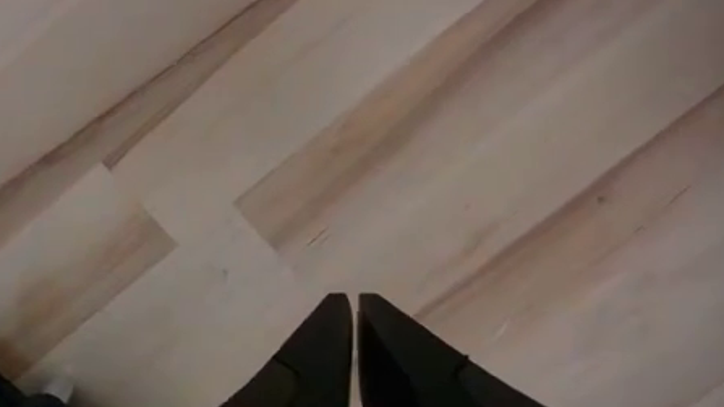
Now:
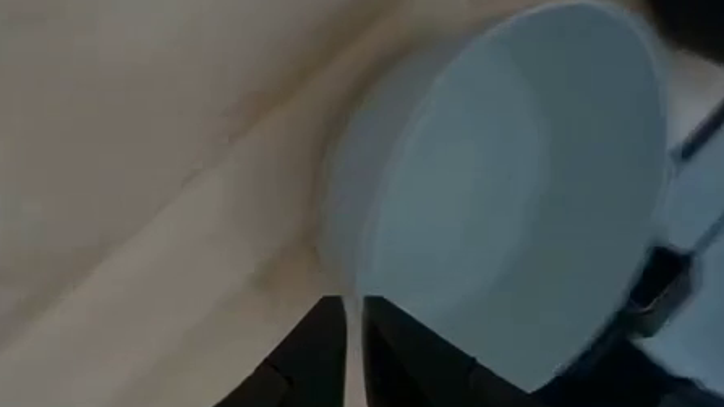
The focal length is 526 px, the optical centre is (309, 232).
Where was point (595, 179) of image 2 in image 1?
out of view
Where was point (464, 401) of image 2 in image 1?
on the gripper
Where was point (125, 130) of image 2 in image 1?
[709, 345]
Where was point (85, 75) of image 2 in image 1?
[695, 314]
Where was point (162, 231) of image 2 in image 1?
[712, 405]
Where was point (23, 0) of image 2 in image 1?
[675, 277]
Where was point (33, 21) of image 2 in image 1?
[677, 287]
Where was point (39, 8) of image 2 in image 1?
[682, 280]
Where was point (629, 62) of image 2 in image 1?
out of view
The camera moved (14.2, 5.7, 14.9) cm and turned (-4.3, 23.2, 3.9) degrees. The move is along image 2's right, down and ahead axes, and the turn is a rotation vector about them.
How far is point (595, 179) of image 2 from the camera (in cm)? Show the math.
In image 1: out of view, so can't triangulate
Estimated depth ≈ 25.2 cm
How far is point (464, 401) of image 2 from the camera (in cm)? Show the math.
In image 1: it moves with the camera, so can't triangulate
Estimated depth ≈ 6.3 cm
